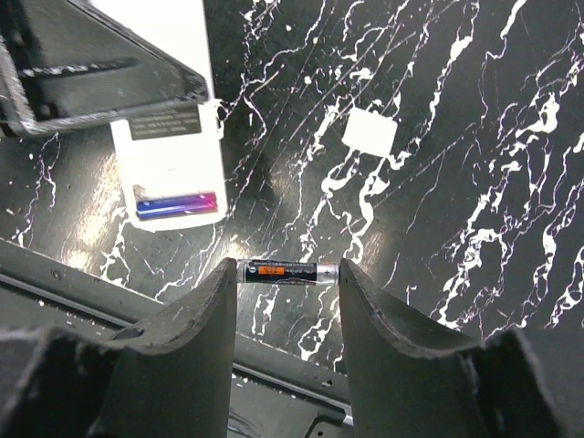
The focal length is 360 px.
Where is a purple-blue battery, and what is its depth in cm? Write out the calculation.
Pixel: (177, 204)
Endpoints: (136, 210), (216, 202)
Apparent span = sqrt((216 - 136)^2 + (210 - 202)^2) = 80 px
Physical span: about 4.4 cm
Distance from the camera = focal length * physical span / apparent span = 360 * 4.4 / 80 = 19.8 cm
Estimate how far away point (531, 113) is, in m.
0.372
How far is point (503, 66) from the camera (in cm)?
35.9
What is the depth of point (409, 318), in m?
0.086
